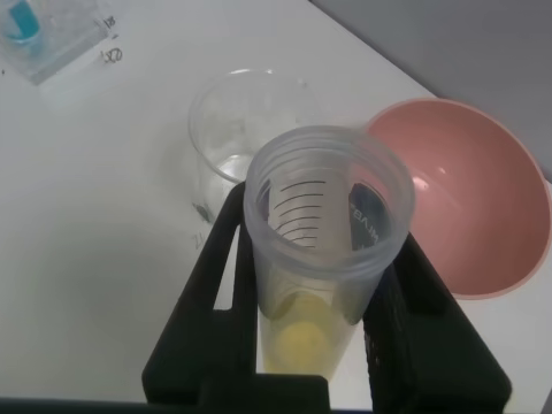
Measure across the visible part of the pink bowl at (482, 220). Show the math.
Actual span ≈ 14.5 cm
Edges: (432, 99), (512, 287)
Apparent span = √((512 - 432)² + (287 - 99)²) = 204 px
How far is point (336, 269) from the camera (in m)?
0.08
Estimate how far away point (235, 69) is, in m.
0.35
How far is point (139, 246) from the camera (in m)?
0.29
